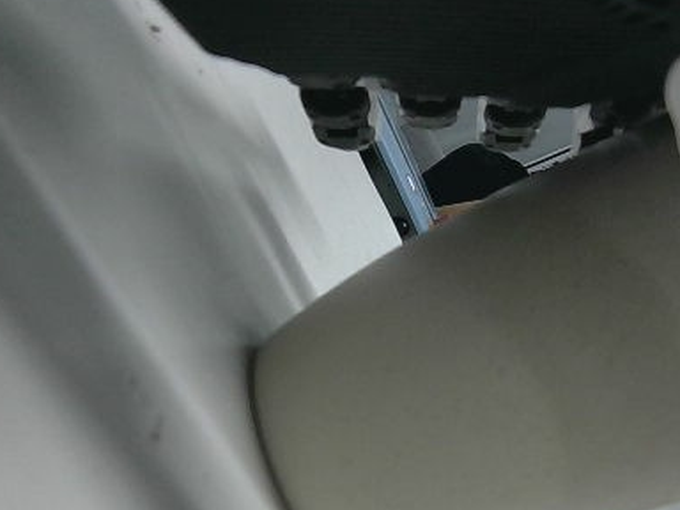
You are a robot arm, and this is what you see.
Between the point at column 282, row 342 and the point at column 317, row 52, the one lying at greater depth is the point at column 282, row 342.
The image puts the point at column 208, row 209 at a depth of 20.6 cm.
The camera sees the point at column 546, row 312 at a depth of 12.6 cm.
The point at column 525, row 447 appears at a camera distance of 13.6 cm.
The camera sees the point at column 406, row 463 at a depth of 14.9 cm.
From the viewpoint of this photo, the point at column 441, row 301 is 14.2 cm away.
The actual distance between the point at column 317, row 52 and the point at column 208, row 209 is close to 11.4 cm.
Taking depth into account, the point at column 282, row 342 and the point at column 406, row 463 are 4.2 cm apart.
